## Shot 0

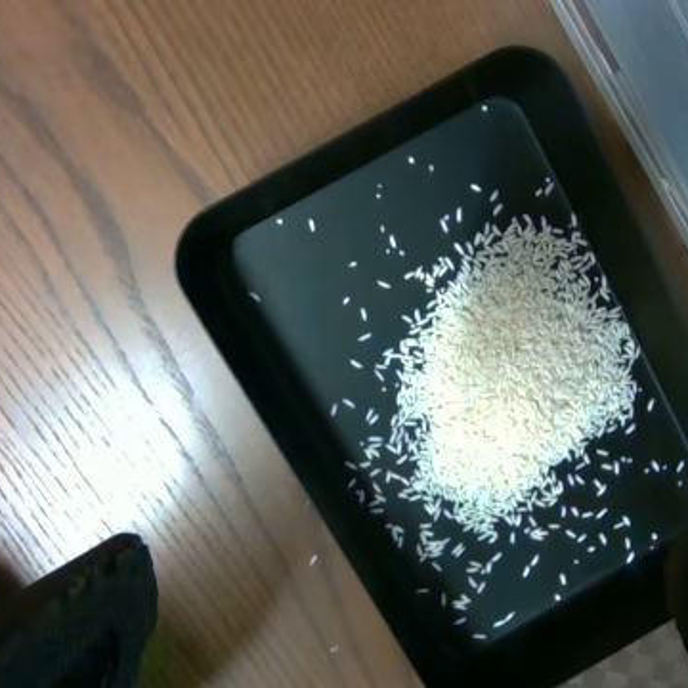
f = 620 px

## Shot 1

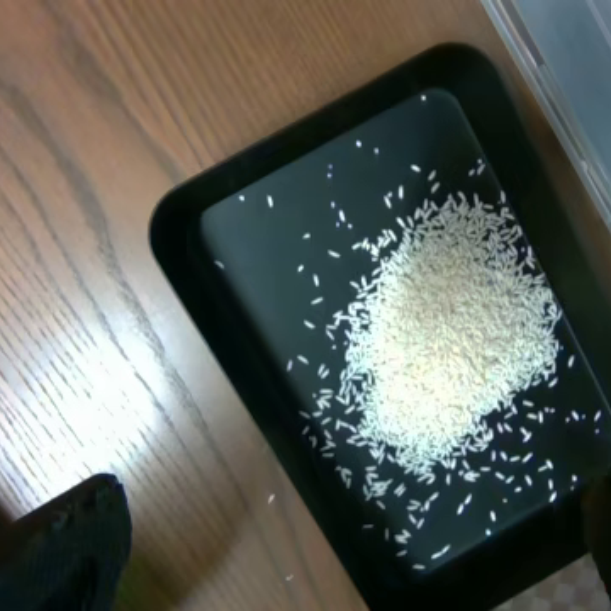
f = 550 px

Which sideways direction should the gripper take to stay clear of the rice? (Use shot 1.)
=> left
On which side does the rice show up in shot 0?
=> right
